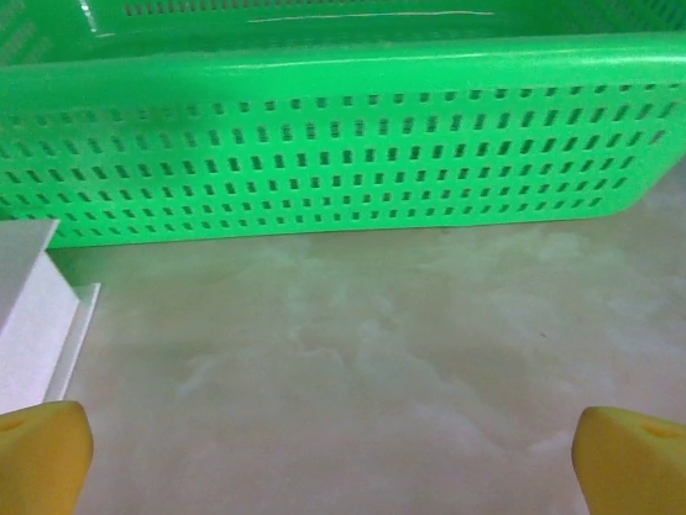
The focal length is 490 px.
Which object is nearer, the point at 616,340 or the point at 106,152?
the point at 106,152

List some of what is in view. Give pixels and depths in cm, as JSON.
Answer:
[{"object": "green basket", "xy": [335, 162], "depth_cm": 15.8}]

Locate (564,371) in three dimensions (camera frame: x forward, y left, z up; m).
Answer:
(0.168, -0.075, -0.039)

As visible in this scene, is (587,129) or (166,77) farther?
(587,129)

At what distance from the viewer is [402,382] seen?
0.166m

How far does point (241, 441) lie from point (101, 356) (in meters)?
0.063

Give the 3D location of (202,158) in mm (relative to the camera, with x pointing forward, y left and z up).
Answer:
(150, 44, 31)

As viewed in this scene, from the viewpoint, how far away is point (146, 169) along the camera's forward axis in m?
0.155

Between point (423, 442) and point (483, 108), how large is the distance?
0.102m

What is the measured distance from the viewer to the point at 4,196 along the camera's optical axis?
0.525ft

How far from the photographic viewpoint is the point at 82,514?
13.9 centimetres

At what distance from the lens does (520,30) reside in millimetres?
309

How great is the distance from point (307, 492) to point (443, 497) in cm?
4.0

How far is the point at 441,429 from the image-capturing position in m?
0.156

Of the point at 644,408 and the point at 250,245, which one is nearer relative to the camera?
the point at 644,408

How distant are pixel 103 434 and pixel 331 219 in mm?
110

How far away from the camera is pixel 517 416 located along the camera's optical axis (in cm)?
15.8

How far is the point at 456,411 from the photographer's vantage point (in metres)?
0.160
